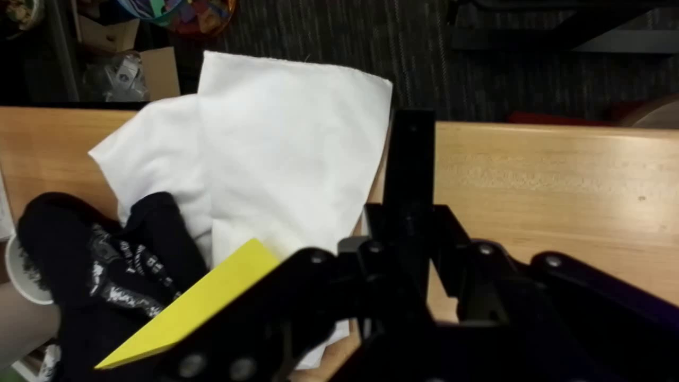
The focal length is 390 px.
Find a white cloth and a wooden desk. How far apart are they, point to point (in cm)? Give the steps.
White cloth: at (266, 128), depth ≈ 35.3 cm
Wooden desk: at (563, 181), depth ≈ 31.3 cm
Offset across the image ≈ 25.1 cm
Depth offset = 35.3 - 31.3 = 4.0 cm
Distance = √(offset across the image² + depth offset²) = √(25.1² + 4.0²) = 25.4 cm
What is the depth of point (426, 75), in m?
1.256
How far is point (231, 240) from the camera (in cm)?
38.0
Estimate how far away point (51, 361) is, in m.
0.454
